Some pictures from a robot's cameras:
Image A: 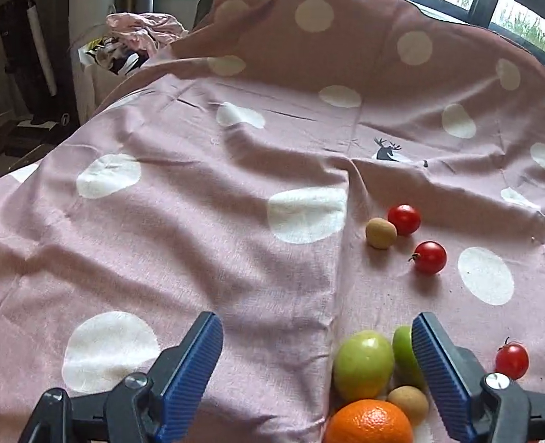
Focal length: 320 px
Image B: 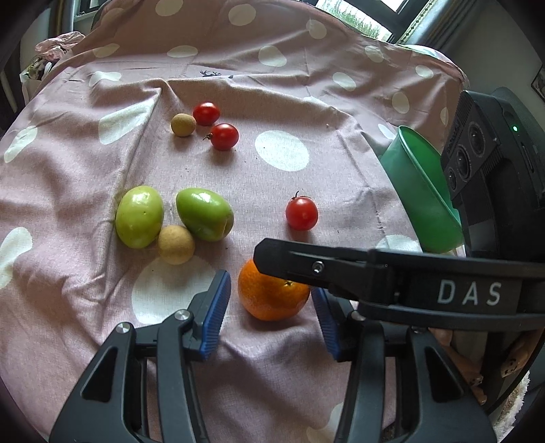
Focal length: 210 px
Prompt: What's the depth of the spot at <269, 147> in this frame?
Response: about 22.9 centimeters

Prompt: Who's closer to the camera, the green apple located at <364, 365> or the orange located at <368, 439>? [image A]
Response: the orange

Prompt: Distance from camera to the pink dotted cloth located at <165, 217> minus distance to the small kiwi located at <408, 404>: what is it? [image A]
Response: about 10.3 centimeters

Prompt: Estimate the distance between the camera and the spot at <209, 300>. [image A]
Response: about 20.6 centimeters

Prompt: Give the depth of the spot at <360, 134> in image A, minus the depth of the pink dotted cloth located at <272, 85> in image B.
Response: 9.3 centimeters

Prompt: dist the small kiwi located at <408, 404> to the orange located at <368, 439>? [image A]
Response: about 4.2 centimeters

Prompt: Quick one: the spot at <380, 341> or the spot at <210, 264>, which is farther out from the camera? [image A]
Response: the spot at <210, 264>

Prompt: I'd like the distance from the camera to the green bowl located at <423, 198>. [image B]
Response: about 18.6 centimeters

